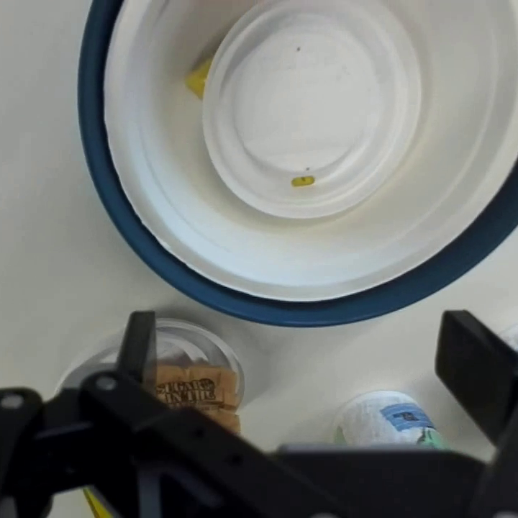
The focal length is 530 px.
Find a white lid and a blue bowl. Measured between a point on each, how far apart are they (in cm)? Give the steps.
White lid: pixel (314, 88), depth ≈ 22.7 cm
Blue bowl: pixel (480, 234), depth ≈ 21.0 cm
Difference across the image ≈ 8.9 cm
Depth difference = 22.7 − 21.0 = 1.7 cm
Distance = √(difference across the image² + depth difference²) = √(8.9² + 1.7²) = 9.1 cm
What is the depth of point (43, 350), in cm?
32.5
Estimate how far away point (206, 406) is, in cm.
30.9
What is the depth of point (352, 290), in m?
0.222
